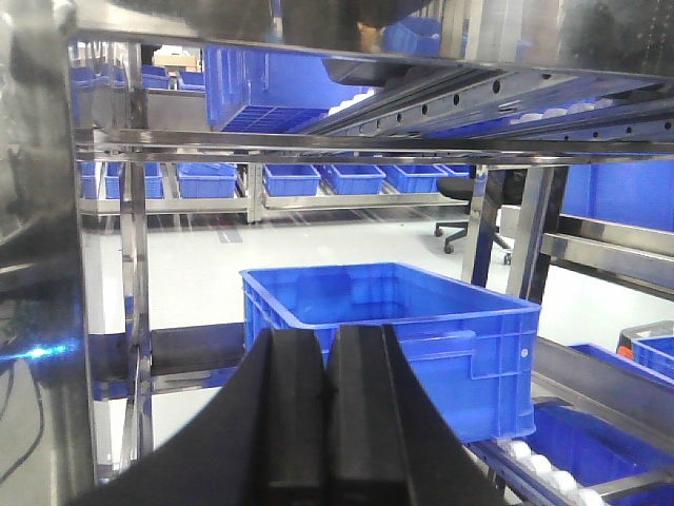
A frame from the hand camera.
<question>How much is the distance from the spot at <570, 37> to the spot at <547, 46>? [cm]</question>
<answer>1.2 cm or so.</answer>
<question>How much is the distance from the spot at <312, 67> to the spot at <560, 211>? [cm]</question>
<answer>71.3 cm or so.</answer>
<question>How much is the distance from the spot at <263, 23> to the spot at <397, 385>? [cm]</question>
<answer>16.4 cm or so.</answer>
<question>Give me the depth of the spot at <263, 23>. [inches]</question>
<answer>Roughly 8.3 in.</answer>
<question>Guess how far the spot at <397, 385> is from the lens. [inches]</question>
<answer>Roughly 3.8 in.</answer>
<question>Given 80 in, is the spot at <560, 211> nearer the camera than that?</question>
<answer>yes</answer>
